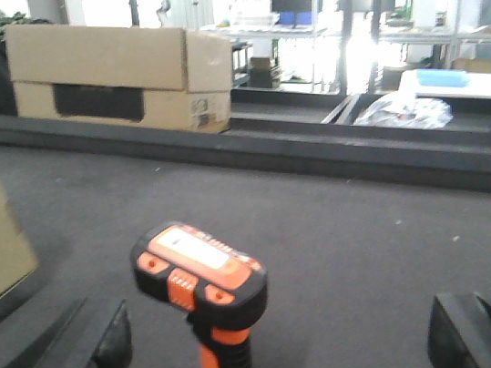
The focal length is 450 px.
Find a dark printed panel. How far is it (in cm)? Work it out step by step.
Position in the image: (99, 102)
Edges: (97, 116), (99, 86)
Apparent size = √((99 - 97)² + (116 - 86)²) = 30 px
Physical size ≈ 7.0 cm
Distance from the camera = focal length × physical size / apparent size = 450 × 7.0 / 30 = 105.0 cm
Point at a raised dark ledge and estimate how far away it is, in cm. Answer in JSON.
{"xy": [348, 155], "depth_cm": 93.3}
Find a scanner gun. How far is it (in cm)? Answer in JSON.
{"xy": [212, 311], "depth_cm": 33.4}
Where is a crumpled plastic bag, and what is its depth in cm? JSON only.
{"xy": [403, 109], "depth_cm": 156.2}
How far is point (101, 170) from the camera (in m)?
1.021
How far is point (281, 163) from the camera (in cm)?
98.6
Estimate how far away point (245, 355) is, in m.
0.381
